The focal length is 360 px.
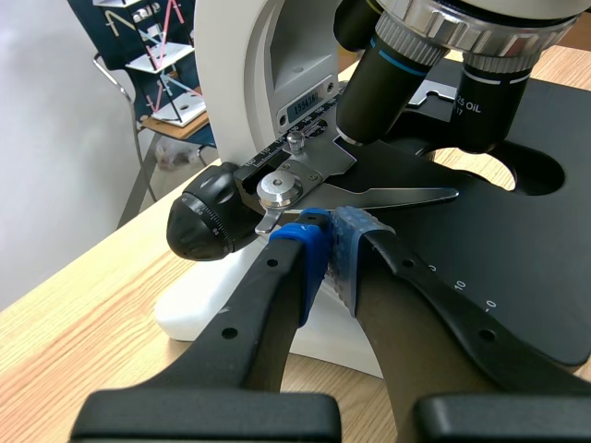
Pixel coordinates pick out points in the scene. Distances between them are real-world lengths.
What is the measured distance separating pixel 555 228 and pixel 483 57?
6.2cm

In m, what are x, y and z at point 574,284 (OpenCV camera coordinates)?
(0.084, 0.017, 0.110)

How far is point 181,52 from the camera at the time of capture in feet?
3.660

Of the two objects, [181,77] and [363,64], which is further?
[181,77]

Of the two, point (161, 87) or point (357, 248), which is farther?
point (161, 87)

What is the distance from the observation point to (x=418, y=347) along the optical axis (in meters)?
0.082

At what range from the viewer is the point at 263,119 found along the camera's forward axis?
0.612ft

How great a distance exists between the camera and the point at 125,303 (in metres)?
0.349

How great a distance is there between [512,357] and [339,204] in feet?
0.284

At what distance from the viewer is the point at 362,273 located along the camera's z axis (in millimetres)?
108

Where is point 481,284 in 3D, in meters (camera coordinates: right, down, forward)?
(0.057, 0.018, 0.113)

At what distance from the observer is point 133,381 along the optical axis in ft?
0.976

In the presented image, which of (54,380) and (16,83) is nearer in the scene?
(54,380)

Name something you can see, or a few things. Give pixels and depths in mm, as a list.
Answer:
- small round silver screw (276, 187): 140 mm
- flat black stage (518, 240): 121 mm
- thin silver metal stage clip (389, 193): 140 mm

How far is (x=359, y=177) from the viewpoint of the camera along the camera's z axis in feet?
0.487

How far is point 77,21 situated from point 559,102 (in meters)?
1.431

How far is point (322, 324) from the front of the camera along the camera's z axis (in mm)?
246

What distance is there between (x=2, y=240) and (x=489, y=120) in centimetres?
131.2
